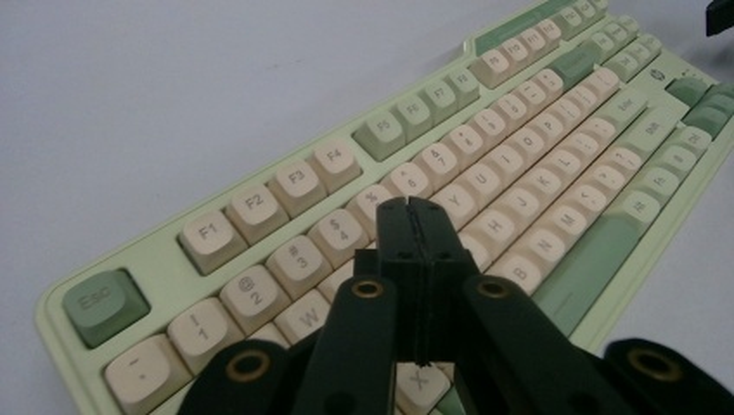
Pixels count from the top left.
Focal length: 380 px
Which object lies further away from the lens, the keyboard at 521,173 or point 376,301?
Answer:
the keyboard at 521,173
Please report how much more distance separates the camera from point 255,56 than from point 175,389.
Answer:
approximately 0.134 meters
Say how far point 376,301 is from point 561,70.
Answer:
approximately 0.207 meters
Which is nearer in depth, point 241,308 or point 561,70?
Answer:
point 241,308
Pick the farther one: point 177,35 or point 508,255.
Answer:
point 177,35
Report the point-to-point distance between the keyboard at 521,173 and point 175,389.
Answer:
approximately 0.162 meters
